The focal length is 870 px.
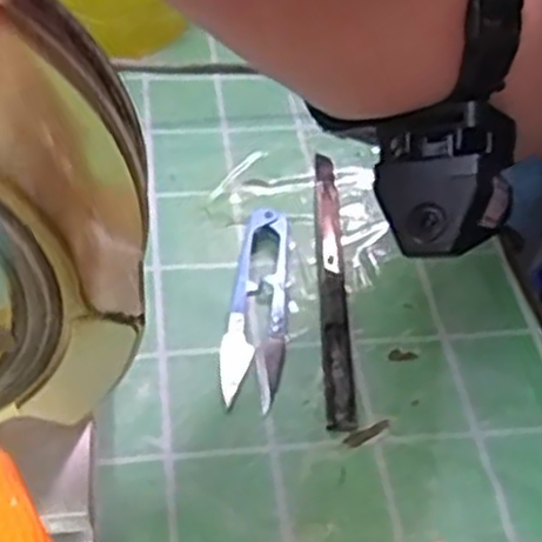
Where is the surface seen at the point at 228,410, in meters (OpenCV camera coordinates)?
(-0.016, 0.054, 0.329)

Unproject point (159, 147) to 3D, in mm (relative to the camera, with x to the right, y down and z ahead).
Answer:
(-56, -62, 441)

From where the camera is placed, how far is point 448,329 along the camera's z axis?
361mm

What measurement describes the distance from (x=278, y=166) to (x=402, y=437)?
16.2 cm

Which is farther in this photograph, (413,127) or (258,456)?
(258,456)

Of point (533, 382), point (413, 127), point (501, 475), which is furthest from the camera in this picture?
point (533, 382)

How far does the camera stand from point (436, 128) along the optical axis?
275 millimetres

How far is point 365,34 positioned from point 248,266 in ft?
0.529

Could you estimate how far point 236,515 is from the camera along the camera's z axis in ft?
0.976

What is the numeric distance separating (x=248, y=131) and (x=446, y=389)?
0.182 metres

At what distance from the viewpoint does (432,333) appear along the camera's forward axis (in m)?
0.359

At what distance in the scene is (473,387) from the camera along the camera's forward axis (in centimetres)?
34.0

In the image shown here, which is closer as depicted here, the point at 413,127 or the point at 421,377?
the point at 413,127

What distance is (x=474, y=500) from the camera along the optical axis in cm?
30.3

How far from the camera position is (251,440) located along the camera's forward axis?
31.9 centimetres

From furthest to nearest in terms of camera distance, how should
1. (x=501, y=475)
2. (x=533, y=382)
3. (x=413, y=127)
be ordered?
(x=533, y=382)
(x=501, y=475)
(x=413, y=127)

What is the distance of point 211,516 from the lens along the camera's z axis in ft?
0.972

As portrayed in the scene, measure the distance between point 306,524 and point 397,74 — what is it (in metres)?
0.151

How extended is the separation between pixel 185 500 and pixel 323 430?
0.058 meters

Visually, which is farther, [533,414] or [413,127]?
[533,414]

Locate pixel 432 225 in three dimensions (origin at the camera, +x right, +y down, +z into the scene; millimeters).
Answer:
(48, -13, 263)

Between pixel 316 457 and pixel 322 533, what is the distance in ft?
0.098

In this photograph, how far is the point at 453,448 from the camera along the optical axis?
31.9 centimetres
